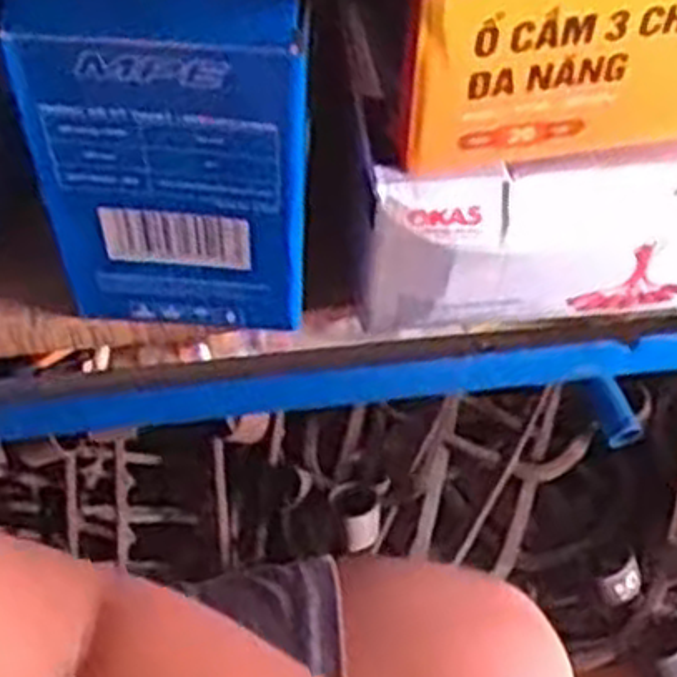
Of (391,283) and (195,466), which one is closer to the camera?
(391,283)

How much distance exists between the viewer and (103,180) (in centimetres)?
42.1

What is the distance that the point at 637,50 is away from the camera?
1.285ft

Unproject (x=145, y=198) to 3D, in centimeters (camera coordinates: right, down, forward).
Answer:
(-7.0, -5.1, 42.9)

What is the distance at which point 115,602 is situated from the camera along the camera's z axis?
0.423 m

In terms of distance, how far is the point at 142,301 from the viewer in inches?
19.18

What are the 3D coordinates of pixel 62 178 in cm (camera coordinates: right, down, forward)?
(-9.8, -5.7, 42.1)

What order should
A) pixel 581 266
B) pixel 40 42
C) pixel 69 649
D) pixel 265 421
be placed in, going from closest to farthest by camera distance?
pixel 40 42 < pixel 69 649 < pixel 581 266 < pixel 265 421

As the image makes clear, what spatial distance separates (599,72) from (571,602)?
0.711 metres

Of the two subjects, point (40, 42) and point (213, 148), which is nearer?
point (40, 42)

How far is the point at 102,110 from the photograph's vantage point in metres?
0.387

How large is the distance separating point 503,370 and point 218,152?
0.169 metres

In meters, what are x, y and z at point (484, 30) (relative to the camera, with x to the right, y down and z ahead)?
(0.046, -0.097, 0.367)

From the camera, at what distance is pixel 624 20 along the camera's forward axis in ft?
1.240

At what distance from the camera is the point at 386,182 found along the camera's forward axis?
423 mm

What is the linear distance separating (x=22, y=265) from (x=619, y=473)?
2.099 ft

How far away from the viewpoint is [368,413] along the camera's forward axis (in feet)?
3.348

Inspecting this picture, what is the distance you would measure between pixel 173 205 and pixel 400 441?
2.092ft

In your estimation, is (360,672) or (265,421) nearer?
(360,672)

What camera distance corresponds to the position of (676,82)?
0.409 meters

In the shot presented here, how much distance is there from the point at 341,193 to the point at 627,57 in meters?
0.179

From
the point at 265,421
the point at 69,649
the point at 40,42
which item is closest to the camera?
the point at 40,42

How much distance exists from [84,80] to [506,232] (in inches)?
6.45
